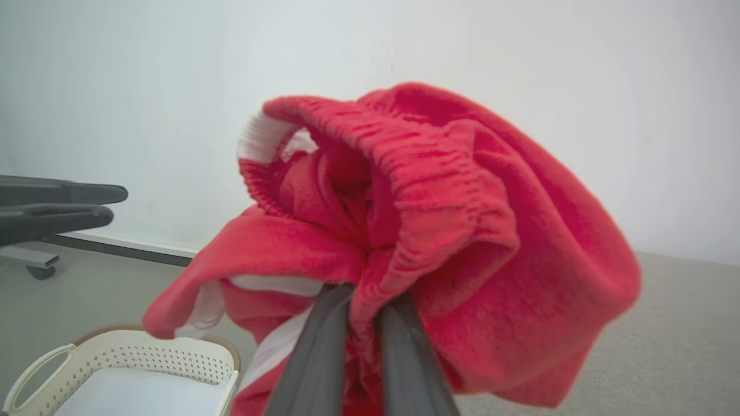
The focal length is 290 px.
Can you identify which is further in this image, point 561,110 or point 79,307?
point 79,307

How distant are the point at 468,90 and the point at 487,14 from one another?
128 millimetres

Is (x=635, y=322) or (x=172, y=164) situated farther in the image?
(x=172, y=164)

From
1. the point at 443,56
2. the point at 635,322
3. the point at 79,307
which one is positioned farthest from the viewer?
the point at 79,307

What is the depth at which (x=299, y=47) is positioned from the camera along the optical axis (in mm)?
548

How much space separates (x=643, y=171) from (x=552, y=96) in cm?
27.9

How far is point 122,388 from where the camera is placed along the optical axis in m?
0.47

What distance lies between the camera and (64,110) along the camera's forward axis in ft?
2.15

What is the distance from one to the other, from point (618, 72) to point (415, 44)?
39.2 centimetres

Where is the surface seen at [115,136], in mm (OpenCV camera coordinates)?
(-635, -238, 677)

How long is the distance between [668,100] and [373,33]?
596mm

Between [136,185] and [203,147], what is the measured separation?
25.4 cm

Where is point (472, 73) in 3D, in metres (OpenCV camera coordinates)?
(0.203, -0.307, 0.539)

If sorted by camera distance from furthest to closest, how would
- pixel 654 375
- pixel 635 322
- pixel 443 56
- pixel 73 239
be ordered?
pixel 73 239
pixel 443 56
pixel 635 322
pixel 654 375

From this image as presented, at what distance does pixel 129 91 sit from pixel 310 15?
1.513 ft

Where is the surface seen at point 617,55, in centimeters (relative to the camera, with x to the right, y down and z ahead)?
(46.5, -32.8, 49.1)

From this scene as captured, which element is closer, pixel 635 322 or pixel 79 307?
pixel 635 322

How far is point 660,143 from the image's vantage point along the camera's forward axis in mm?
552

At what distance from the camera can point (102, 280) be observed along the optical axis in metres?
0.77

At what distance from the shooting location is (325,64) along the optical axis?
55.8 centimetres

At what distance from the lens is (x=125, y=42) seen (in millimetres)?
571

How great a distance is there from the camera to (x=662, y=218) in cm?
63.0

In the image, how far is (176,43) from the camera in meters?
0.56
